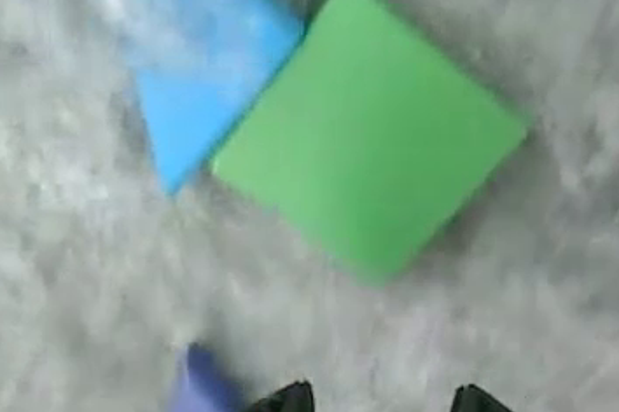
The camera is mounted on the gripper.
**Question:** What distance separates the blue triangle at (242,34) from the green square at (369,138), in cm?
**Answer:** Approx. 2.4 cm.

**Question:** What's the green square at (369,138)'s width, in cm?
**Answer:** Approx. 3.5 cm.

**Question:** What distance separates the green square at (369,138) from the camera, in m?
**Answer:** Approx. 0.120 m.

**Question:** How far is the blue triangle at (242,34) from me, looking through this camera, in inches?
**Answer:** Approx. 4.3 in.

